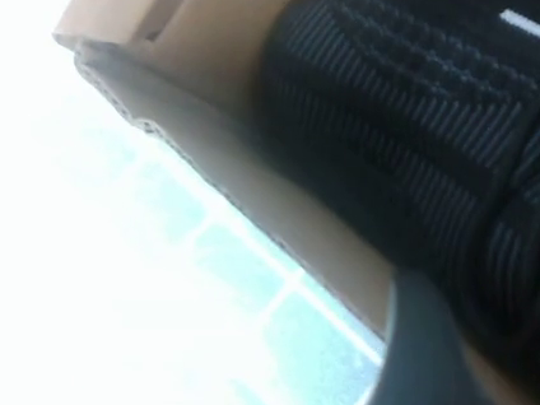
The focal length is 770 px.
1. Guess how far point column 69, row 274 is from the lens.
A: 13.5 centimetres B: 22.2 centimetres C: 36.6 centimetres
C
2. Please tell me whether point column 98, row 153 or point column 256, row 287 is farther from the camera.
A: point column 98, row 153 B: point column 256, row 287
A
3. I want to know how far point column 46, row 157 is from the camera.
A: 18.4 centimetres B: 38.7 centimetres C: 26.7 centimetres
B
4. In this picture, how far from the camera is point column 255, row 261?
A: 31.6 centimetres B: 16.0 centimetres
A
5. How distant is point column 69, row 274 from point column 17, row 315?
A: 3.6 centimetres B: 1.9 centimetres
A
6. Quick sanity check: point column 17, row 315 more than 90 centimetres out from the camera?
A: Yes B: No
B
